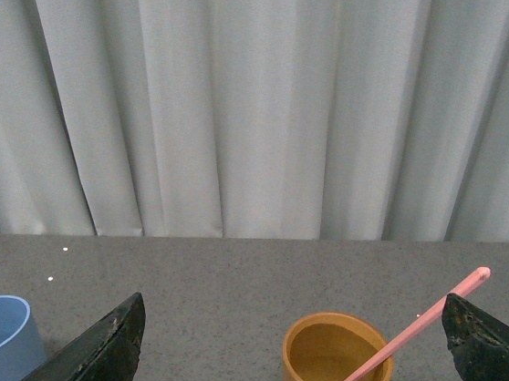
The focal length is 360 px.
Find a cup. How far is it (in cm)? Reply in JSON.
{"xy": [326, 344], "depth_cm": 32.0}
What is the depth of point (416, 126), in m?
0.583
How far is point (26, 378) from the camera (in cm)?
6.8
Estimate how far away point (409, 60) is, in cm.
49.9
